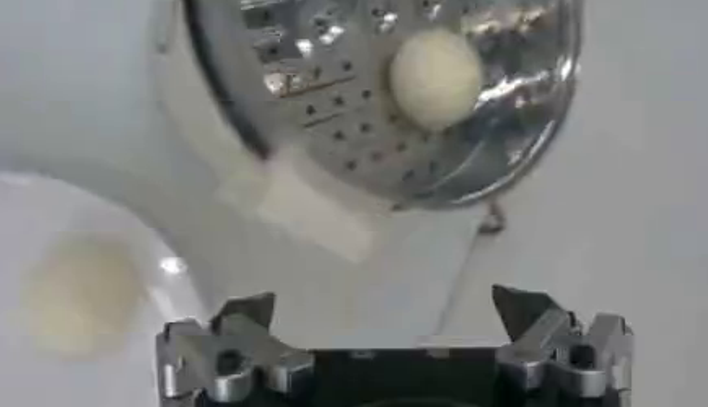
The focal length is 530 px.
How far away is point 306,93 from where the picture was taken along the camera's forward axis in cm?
36.5

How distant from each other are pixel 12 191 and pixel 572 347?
385 mm

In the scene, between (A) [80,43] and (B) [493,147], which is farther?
(A) [80,43]

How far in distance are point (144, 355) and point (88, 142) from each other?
178 millimetres

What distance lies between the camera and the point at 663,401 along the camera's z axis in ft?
1.290

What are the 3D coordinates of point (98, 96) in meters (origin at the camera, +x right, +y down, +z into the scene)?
(-0.208, -0.087, 0.429)

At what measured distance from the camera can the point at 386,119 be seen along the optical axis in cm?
40.6

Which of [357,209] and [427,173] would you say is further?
[427,173]

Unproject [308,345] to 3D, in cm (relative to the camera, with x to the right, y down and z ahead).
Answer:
(-4.4, 13.8, 52.6)

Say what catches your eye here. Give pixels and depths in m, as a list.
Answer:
- steel basket (391, 23): 0.401 m

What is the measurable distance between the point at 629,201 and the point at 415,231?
218 millimetres

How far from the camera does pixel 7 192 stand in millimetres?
374

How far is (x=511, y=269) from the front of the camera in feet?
1.946

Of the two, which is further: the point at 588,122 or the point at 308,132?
the point at 588,122

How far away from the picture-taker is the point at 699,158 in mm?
473

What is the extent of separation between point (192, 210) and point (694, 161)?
1.490 feet

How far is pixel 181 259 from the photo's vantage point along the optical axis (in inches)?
17.29

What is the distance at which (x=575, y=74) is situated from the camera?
399 mm
